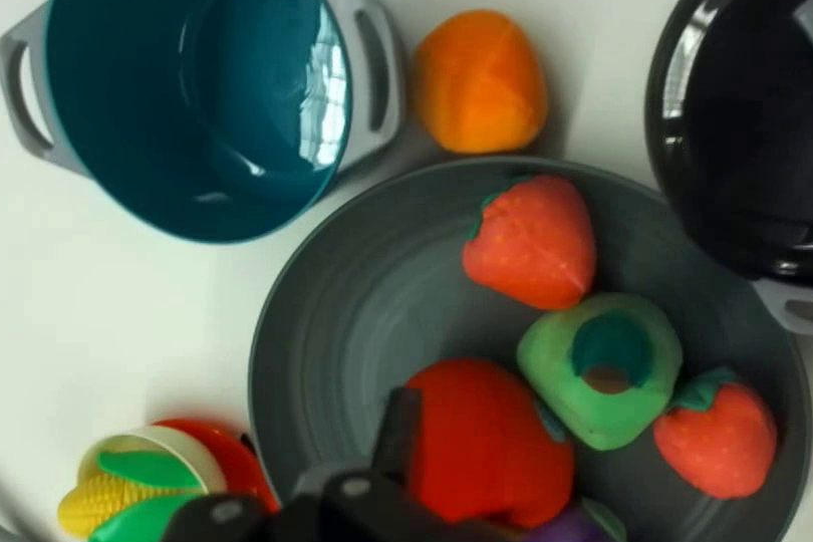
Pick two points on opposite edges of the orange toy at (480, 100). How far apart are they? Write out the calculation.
Physical size: about 5.4 cm
Endpoints: (475, 10), (484, 153)
Size in the image = sqrt((484 - 475)^2 + (153 - 10)^2) = 143 px
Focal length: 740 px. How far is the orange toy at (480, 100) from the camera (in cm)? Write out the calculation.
Depth = focal length * physical size / size in the image = 740 * 5.4 / 143 = 27.9 cm
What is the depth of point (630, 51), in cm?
29.9
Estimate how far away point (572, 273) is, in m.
0.281
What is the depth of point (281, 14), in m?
0.312
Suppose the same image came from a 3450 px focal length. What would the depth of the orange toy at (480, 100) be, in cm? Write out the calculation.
Depth = focal length * physical size / size in the image = 3450 * 5.4 / 143 = 130.3 cm
